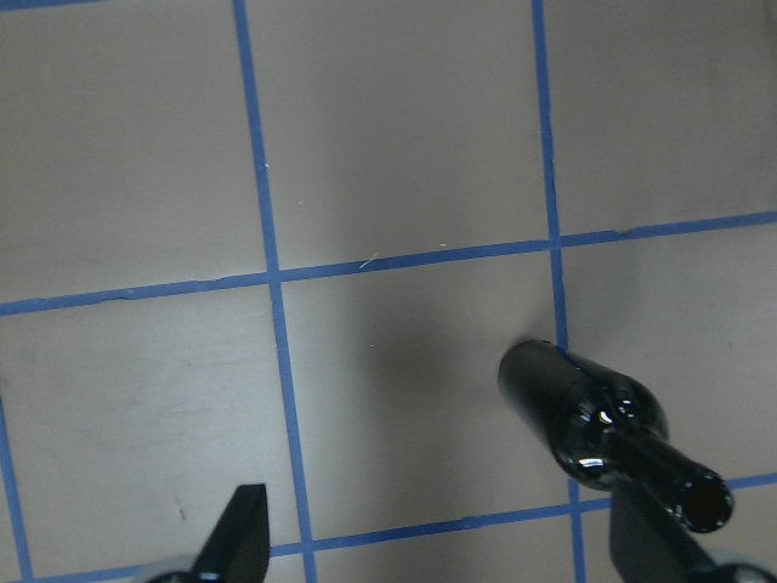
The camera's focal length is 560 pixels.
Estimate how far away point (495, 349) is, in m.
0.488
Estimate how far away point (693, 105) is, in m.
0.479
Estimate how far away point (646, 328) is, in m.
0.494
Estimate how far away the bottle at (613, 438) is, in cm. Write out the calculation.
Physical size ≈ 6.7 cm
Opposite edges: (570, 475), (657, 403)
Size in pixels = √((657 − 570)² + (475 − 403)²) = 113 px
Depth = focal length × physical size ÷ size in pixels = 560 × 6.7 ÷ 113 = 33.2 cm
